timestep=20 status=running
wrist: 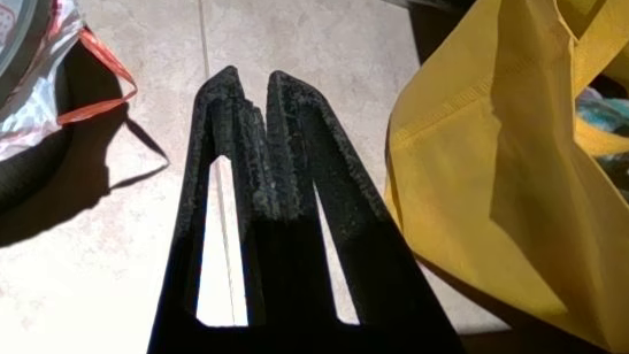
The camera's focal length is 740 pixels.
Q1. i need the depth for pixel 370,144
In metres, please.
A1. About 0.759 meters from the camera.

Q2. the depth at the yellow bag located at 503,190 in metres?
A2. Maybe 0.596 meters.

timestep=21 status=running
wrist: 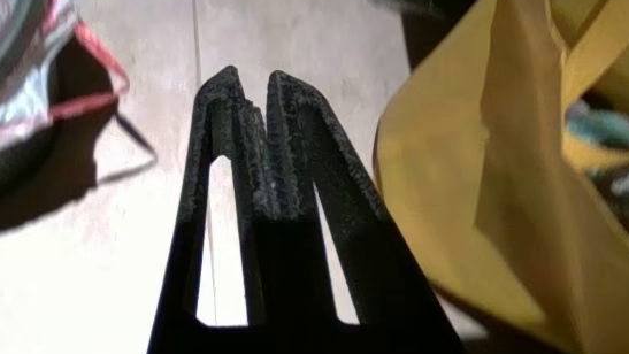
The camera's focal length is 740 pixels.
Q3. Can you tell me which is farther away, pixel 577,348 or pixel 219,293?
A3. Farther: pixel 219,293

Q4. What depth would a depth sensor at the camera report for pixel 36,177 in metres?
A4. About 0.695 meters from the camera.

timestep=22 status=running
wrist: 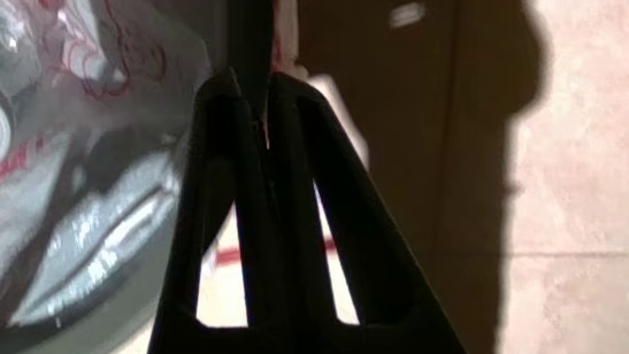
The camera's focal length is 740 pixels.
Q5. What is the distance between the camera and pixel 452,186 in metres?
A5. 0.539 meters, roughly.

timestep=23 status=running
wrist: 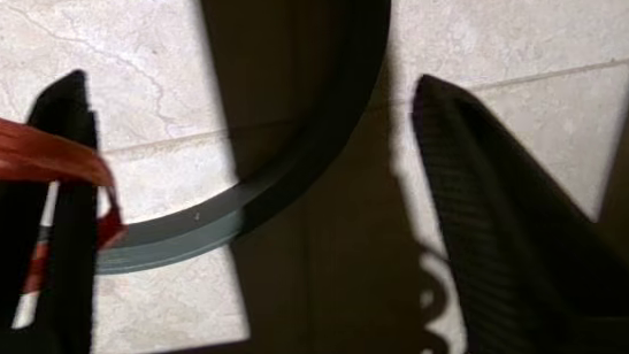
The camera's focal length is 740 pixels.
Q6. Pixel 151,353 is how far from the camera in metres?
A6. Its depth is about 0.461 meters.

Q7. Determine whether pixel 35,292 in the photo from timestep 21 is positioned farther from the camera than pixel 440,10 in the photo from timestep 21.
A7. No

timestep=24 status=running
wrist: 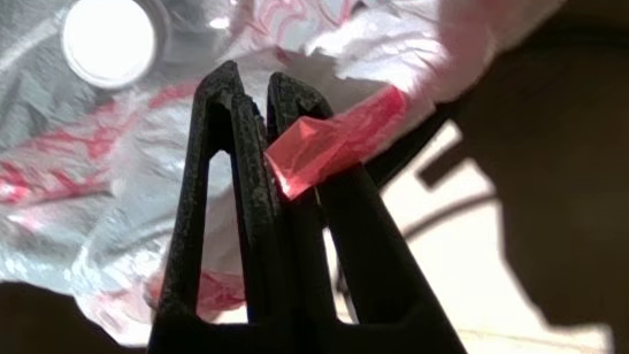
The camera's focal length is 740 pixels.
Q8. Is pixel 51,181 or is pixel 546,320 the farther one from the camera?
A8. That would be pixel 546,320.

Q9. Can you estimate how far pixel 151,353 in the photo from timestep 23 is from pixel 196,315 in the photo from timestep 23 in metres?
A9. Somewhere around 0.042 meters.

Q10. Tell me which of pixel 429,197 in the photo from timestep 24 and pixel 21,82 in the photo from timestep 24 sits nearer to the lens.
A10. Pixel 21,82 in the photo from timestep 24 sits closer.

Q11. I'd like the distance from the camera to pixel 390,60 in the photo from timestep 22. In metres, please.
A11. Roughly 0.497 meters from the viewpoint.

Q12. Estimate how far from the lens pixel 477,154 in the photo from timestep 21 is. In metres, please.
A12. I'd estimate 0.596 meters.

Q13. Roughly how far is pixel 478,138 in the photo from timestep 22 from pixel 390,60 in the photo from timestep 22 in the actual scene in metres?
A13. I'd say 0.084 meters.

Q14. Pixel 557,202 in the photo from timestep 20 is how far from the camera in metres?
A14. Around 0.544 meters.

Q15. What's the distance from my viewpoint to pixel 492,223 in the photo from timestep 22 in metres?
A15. Close to 0.553 meters.

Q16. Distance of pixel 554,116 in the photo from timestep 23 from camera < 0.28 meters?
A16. No

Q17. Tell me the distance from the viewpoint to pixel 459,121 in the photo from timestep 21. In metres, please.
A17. Around 0.605 meters.

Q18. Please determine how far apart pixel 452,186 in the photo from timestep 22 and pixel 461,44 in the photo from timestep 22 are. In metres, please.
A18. Around 0.102 meters, point to point.

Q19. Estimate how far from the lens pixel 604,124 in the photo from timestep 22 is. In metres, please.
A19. Approximately 0.530 meters.

